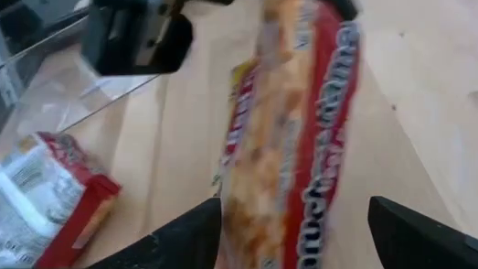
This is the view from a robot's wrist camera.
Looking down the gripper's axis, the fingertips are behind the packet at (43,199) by 8.2 cm.
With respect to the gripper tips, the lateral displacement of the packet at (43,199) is 16.3 cm to the left.
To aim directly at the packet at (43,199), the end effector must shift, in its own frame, down.
